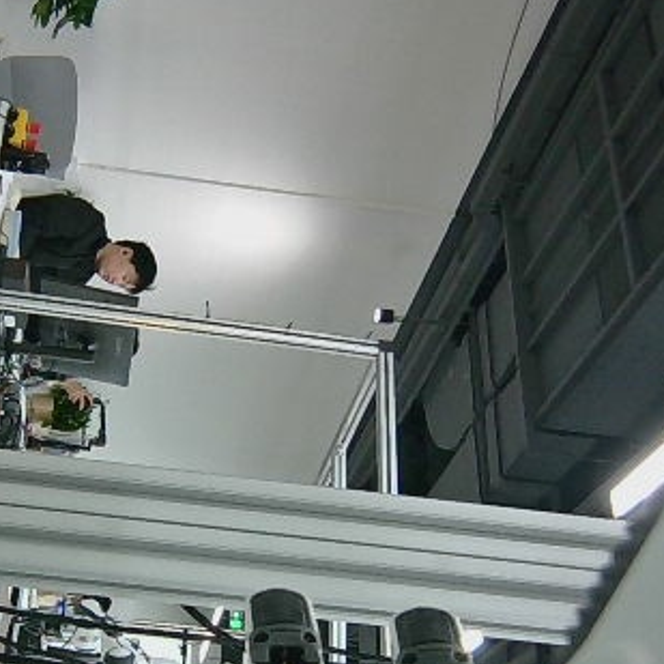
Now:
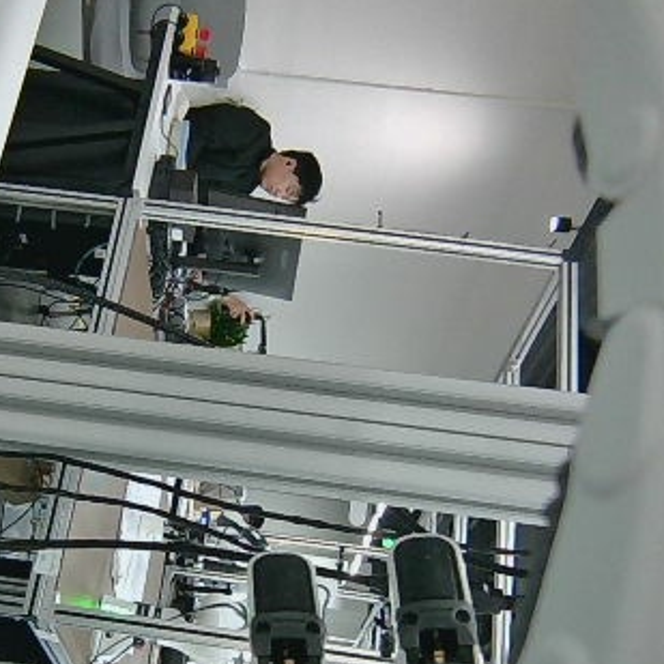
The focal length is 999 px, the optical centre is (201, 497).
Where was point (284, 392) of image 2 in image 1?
[50, 489]
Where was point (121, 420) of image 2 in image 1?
out of view
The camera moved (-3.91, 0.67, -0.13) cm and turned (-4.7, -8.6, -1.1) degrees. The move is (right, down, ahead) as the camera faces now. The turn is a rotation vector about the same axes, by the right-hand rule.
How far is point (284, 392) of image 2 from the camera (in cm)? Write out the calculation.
Match in image 1: (50, 489)
Lens distortion: small
Corrected for the turn = (50, 489) rotated by (4.7, 8.6, 1.1) degrees = (202, 406)
Disparity in x = 202 - 284 = -82 px
Pixels from centre = 202 - 201 = 1 px
Depth = (focal length * move right - pixels from centre * move ahead) / disparity = (999 * (-3.91) - 1 * (-0.13)) / (-82) = (-3906.09 - (-0.13)) / (-82) = -3905.96 / (-82) = 47.6 cm
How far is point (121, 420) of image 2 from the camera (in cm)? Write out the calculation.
Match in image 1: out of view, so can't triangulate
Depth by eye: about 47.5 cm
